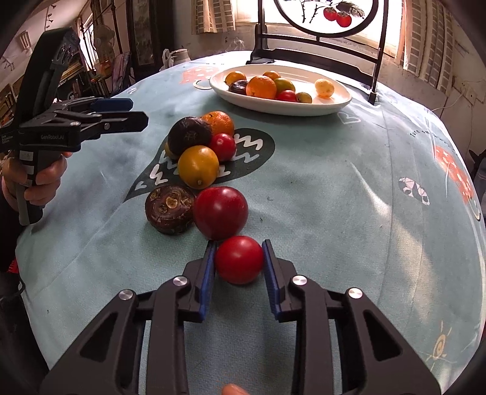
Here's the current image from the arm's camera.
Scanning the photo from its left edge to its right, does the centre come before or after the brown wrinkled fruit at <169, 210>?
Answer: After
After exchanging the positions of the orange at <219, 121> and the bigger red fruit at <220, 213>, would the camera see the bigger red fruit at <220, 213> as the more distant of the two?
Answer: Yes
If the robot shifts sideways to the camera's right, does it go away from or toward the brown wrinkled fruit at <169, 210>?
Answer: Away from
